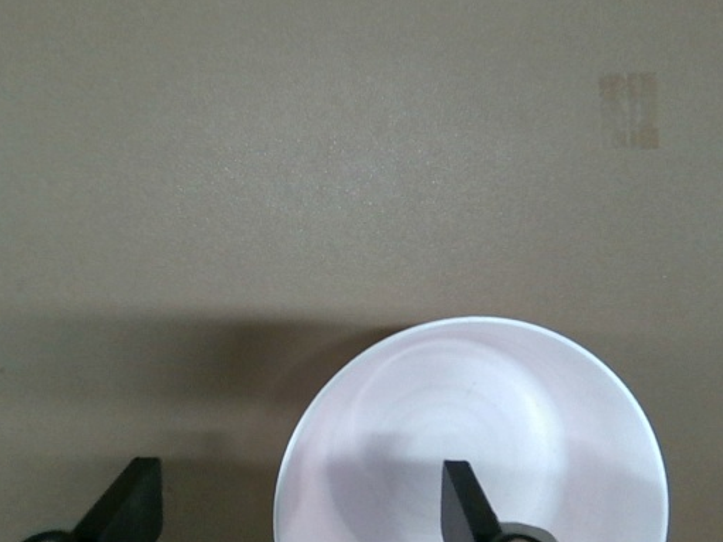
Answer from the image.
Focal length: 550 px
Operator: what is distance between point (313, 221) and point (432, 173)
A) 47 mm
B) 22 mm
Robot: A
Operator: Would you say point (674, 374) lies more than 300 mm from where the camera is?
A) Yes
B) No
Robot: B
Operator: How far away from the viewer does point (409, 105) sit?
A) 55 mm
B) 202 mm
C) 29 mm
D) 105 mm
Robot: B
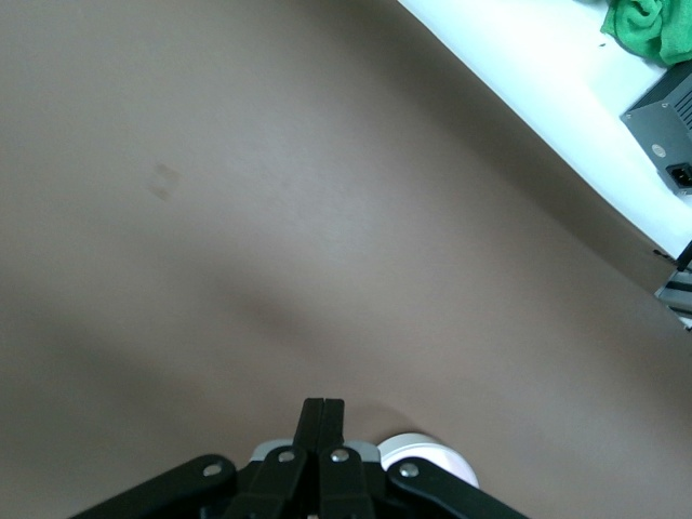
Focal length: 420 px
Operator: what is distance between point (646, 424) and point (452, 466)
A) 2137 mm
B) 1052 mm
C) 518 mm
D) 255 mm
Robot: D
Operator: Would you say point (173, 260) lies more than 900 mm from where the camera is?
A) Yes
B) No
Robot: B
Operator: How far away from the viewer does point (311, 480) sit?
A) 71 mm
B) 121 mm
Robot: B
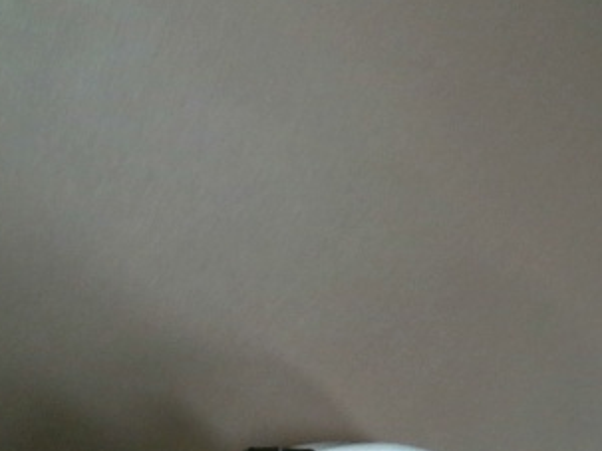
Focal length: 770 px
Operator: what is distance between point (571, 348) and point (295, 120)
A) 70 mm
B) 129 mm
Robot: B
Operator: Would you say point (410, 66) lies more than 200 mm from where the camera is?
A) No
B) Yes
Robot: B
Operator: How far away from the viewer does point (571, 348) sit?
A) 275 mm
B) 149 mm
C) 80 mm
Robot: A
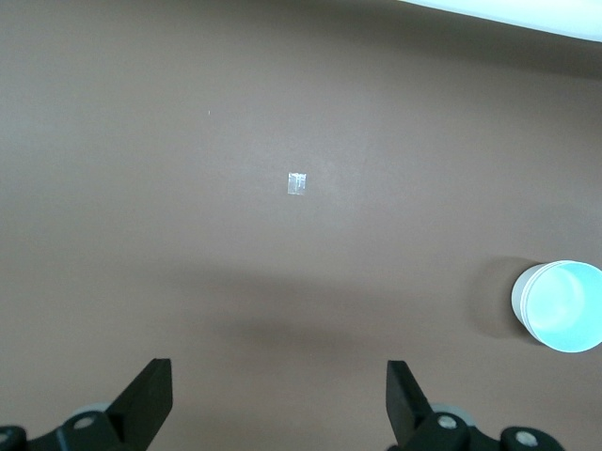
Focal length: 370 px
Operator: what is distance between point (443, 335) and point (73, 410)
A) 357 mm
B) 557 mm
C) 869 mm
Robot: B
Operator: Would you say point (443, 335) lies more than 300 mm from where the camera is?
A) No
B) Yes
Robot: B
Operator: How far away from the viewer does point (241, 259) sit?
A) 736 mm
B) 523 mm
Robot: B
